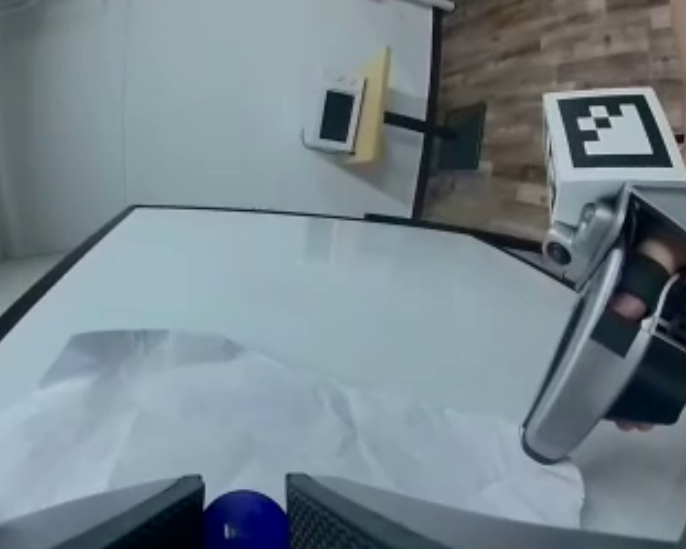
The point at x=402, y=400 and the point at x=9, y=58: which of them is farther from the lens? Answer in a sentence.
Answer:
Of the point at x=402, y=400 and the point at x=9, y=58, the one sitting further away is the point at x=9, y=58.
From where the camera stands, is the point at x=404, y=360 or the point at x=248, y=93 closer? Answer in a sentence.
Answer:
When the point at x=404, y=360 and the point at x=248, y=93 are compared by distance to the camera, the closer is the point at x=404, y=360.
From where this photo was taken, how far away is the point at x=12, y=415? Answer in a sentence.
Answer:
The picture puts the point at x=12, y=415 at a depth of 11.5cm.
Which one is farther, camera-wise: the point at x=292, y=342 or the point at x=395, y=80? Answer in a sentence.
Answer:
Looking at the point at x=292, y=342 and the point at x=395, y=80, the one further back is the point at x=395, y=80.
